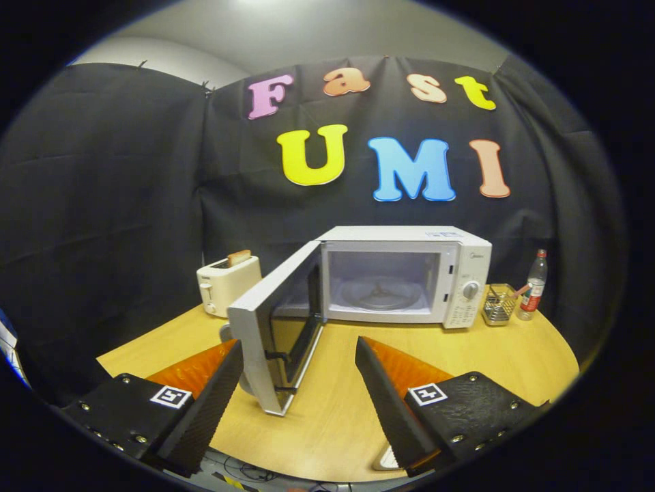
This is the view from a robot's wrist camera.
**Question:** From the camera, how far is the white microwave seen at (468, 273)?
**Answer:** Relative to the camera, the white microwave seen at (468, 273) sits at a depth of 39.9 cm.

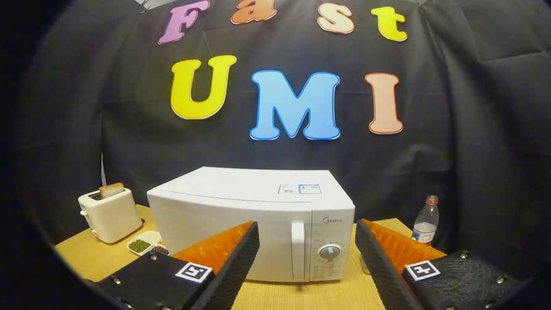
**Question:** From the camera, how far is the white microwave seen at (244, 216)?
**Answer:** Relative to the camera, the white microwave seen at (244, 216) sits at a depth of 31.0 cm.

